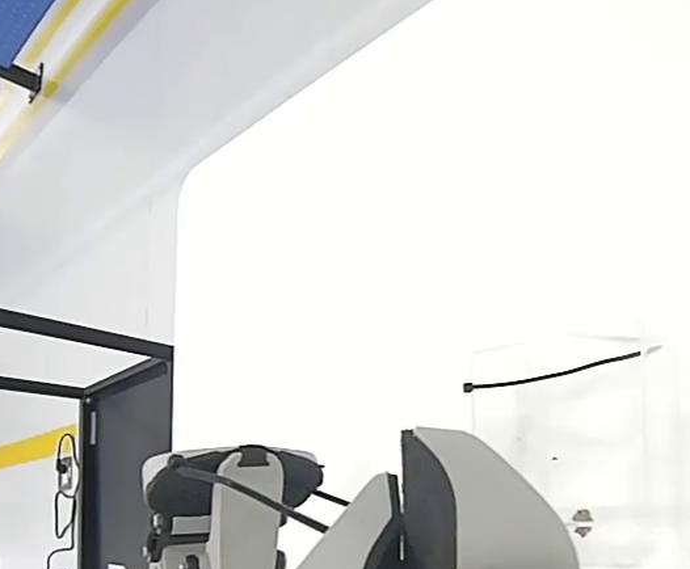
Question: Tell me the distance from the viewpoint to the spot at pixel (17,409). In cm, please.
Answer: about 279.8 cm

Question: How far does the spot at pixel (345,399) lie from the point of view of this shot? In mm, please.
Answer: about 452 mm

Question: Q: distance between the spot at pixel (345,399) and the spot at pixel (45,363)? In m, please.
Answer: about 2.502 m

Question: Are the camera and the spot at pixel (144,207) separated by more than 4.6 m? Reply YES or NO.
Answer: NO

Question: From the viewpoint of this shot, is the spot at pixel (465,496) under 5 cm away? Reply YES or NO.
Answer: NO

